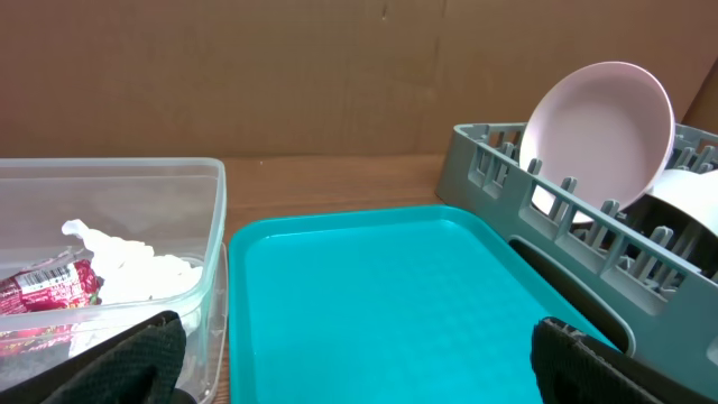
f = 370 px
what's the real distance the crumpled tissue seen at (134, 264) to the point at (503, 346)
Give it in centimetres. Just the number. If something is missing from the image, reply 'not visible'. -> 30.9
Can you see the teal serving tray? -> Yes
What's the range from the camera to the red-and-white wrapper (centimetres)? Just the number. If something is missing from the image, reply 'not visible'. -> 26.4
